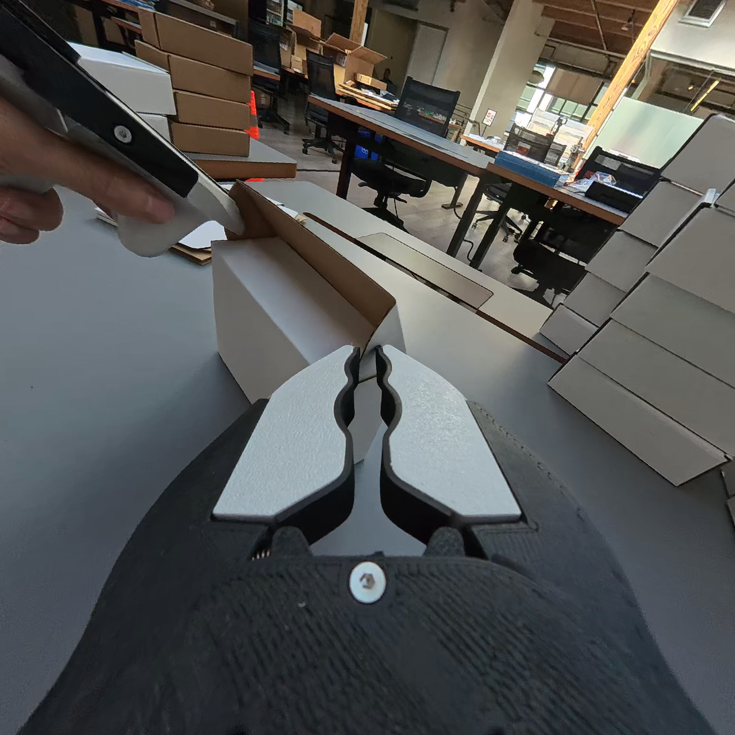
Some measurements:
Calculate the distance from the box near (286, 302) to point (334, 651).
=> About 6.4 inches
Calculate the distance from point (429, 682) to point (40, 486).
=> About 9.3 inches
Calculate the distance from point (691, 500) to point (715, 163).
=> About 12.9 inches
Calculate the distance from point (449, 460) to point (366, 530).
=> About 6.1 inches
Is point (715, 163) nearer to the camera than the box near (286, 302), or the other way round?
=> The box near (286, 302)
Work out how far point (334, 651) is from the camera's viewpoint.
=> About 1.7 inches
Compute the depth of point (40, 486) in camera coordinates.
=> About 6.9 inches
